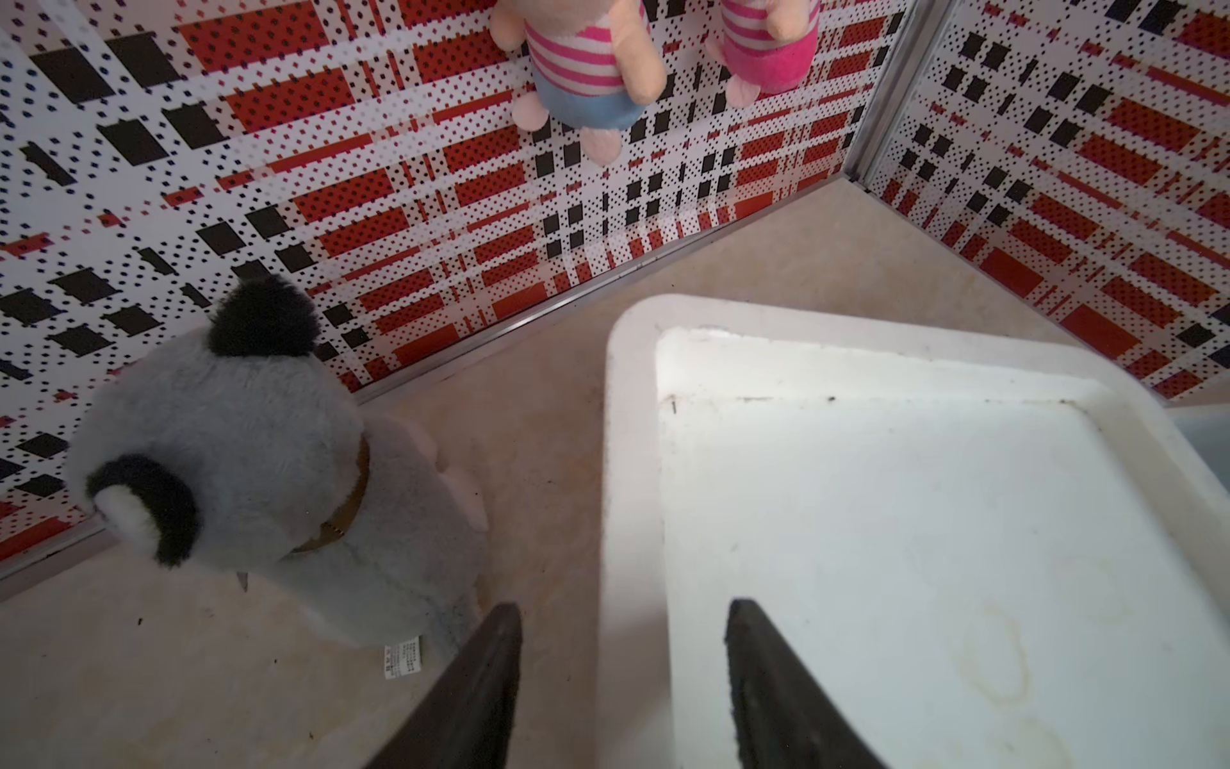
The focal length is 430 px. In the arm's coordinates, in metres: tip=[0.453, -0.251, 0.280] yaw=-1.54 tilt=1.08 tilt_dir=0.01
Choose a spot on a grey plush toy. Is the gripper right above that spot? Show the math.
Grey plush toy: at (266, 466)
Spot straight below the gripper: (622, 624)
Error right in the picture ≈ -0.163 m
Error up in the picture ≈ 0.071 m
Picture right, in the arm's axes = (cos(yaw), sin(yaw)) = (cos(-1.54), sin(-1.54)) = (0.031, -1.000)
Picture up, in the arm's axes = (-sin(yaw), cos(yaw)) = (1.000, 0.031)
Move = error right * picture right + error up * picture up = -0.163 * (0.031, -1.000) + 0.071 * (1.000, 0.031) = (0.066, 0.165) m
Target = tip + move = (0.453, -0.251) + (0.066, 0.165) = (0.519, -0.086) m
Length of the move = sqrt(0.066^2 + 0.165^2) = 0.178 m
Lined up (within 0.02 m)? 0.178 >= 0.02, so no
